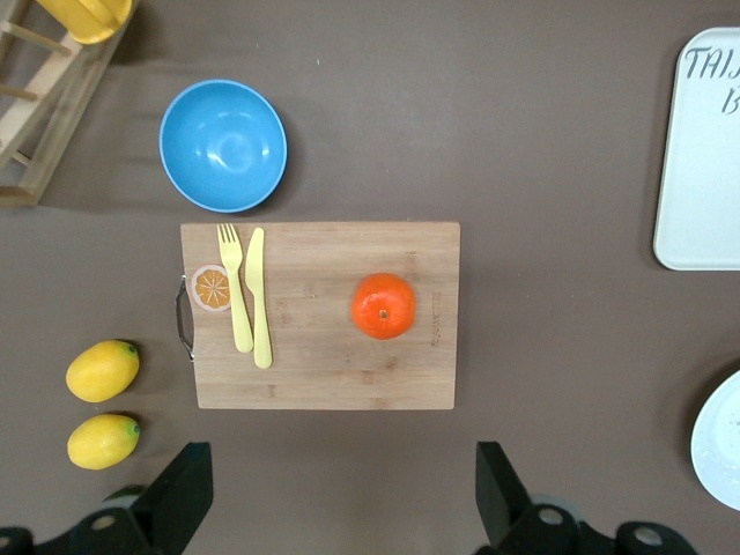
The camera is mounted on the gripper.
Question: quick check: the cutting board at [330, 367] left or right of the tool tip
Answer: left

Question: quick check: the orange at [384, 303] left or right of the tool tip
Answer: right

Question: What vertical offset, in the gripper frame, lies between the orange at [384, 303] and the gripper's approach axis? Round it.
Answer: 0.01 m up

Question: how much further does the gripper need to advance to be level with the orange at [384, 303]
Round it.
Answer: ~0.32 m

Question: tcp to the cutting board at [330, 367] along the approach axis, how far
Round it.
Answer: ~0.39 m

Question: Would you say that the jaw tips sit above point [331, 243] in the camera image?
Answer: no

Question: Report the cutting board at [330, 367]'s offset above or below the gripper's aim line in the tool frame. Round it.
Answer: 0.08 m down

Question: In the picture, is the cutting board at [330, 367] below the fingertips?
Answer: no

